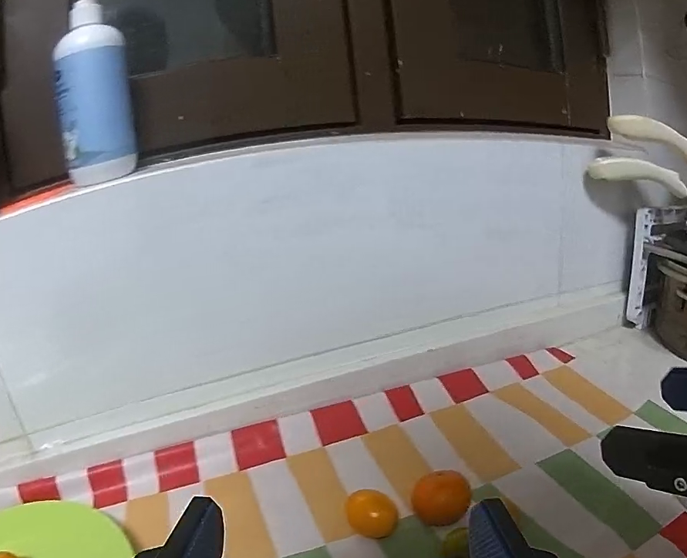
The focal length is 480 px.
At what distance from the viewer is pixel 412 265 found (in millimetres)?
447

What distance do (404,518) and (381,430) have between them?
11.1 cm

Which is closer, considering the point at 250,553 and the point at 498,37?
the point at 250,553

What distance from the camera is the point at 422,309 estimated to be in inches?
18.24

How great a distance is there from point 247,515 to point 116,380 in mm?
159

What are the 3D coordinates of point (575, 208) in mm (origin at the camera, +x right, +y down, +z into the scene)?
(272, -95, 515)

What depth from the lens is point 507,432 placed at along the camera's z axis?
1.242 feet

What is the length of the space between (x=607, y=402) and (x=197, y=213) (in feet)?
1.338

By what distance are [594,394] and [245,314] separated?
34.3 cm

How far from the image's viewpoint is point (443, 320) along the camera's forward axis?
0.476 meters

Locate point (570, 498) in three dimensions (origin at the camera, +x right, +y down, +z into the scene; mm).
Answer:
(169, 153, 291)

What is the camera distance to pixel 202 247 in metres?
0.367

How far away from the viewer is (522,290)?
1.673 ft

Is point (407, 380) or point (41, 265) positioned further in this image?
point (407, 380)

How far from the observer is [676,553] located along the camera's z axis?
0.218 m

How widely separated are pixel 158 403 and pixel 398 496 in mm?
217

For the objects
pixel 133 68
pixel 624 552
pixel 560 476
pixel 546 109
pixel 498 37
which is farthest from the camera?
pixel 546 109

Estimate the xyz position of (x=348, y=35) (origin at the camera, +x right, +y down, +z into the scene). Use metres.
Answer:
(0.005, -0.253, 0.442)

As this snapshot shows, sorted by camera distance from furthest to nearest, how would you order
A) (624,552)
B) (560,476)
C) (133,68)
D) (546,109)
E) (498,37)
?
(546,109), (498,37), (133,68), (560,476), (624,552)

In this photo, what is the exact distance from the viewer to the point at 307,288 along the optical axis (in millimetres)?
411

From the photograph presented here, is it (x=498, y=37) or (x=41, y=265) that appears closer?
(x=41, y=265)

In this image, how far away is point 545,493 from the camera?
299 millimetres

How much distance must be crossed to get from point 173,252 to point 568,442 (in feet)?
1.190
